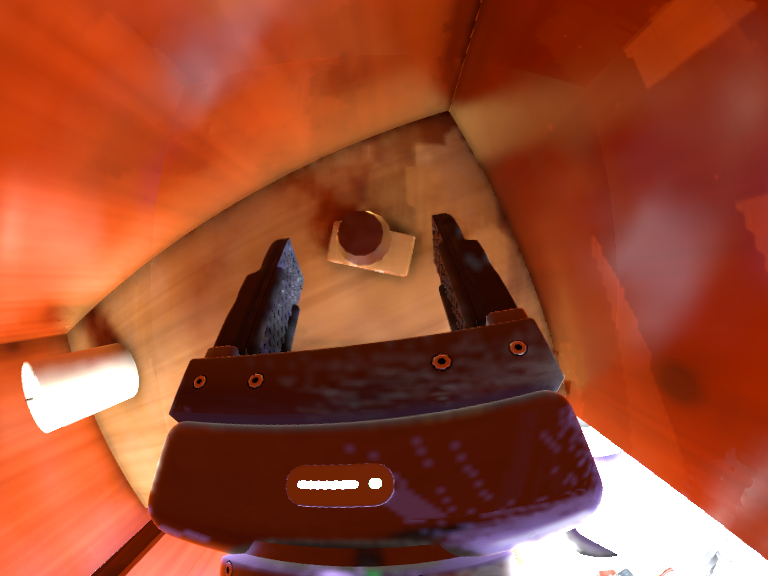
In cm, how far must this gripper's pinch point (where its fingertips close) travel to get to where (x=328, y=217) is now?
9.2

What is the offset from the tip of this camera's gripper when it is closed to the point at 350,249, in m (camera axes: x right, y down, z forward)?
(-0.007, 0.001, -0.001)

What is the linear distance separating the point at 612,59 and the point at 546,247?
0.14 m

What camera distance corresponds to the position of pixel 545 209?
163mm

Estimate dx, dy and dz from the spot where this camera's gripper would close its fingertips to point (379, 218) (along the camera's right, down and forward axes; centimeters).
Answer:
(0.8, -1.7, 0.4)

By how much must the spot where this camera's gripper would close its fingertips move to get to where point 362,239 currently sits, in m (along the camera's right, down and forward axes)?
(0.000, -0.004, -0.003)

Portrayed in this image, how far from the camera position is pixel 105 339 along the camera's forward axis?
0.24 metres

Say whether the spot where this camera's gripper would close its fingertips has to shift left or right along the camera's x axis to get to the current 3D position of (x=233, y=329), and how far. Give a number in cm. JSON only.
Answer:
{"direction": "left", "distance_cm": 4.2}

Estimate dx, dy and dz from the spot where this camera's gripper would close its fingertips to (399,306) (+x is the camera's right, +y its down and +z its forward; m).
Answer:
(0.023, 0.035, 0.076)

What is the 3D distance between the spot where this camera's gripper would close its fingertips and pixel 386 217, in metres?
0.09

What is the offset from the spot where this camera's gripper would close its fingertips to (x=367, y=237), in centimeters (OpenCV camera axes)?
(0.2, -0.5, -0.3)

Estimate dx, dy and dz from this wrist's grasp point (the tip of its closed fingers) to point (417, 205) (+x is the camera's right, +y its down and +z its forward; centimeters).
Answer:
(3.7, -4.5, 7.5)

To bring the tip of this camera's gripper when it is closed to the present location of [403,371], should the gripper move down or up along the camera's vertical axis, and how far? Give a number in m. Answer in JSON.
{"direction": "down", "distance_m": 0.038}

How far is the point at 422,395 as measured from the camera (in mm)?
56

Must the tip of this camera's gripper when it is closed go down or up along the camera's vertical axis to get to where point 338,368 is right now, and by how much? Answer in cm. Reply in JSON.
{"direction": "down", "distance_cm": 3.8}

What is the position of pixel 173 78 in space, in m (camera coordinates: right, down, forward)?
(-0.094, -0.094, 0.085)

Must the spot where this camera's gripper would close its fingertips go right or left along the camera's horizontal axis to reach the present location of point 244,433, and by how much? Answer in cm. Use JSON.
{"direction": "left", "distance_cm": 1.8}

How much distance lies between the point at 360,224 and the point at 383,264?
63mm

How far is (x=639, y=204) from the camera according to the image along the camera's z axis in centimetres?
8.6

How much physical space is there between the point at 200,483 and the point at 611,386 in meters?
0.22
